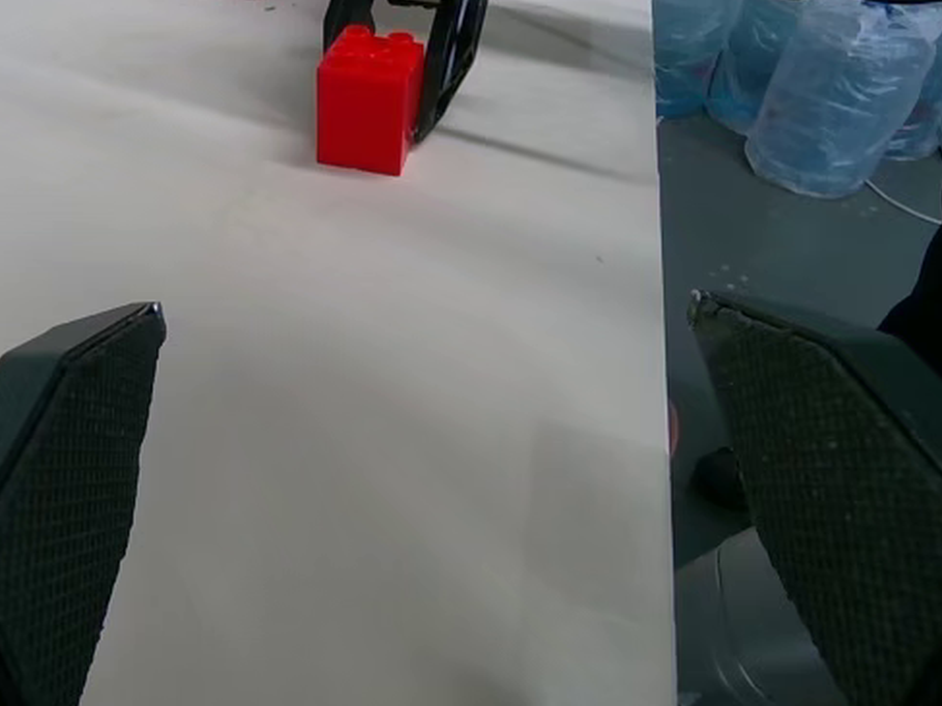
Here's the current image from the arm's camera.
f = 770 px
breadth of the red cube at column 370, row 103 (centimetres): 3.5
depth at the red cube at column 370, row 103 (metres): 0.258
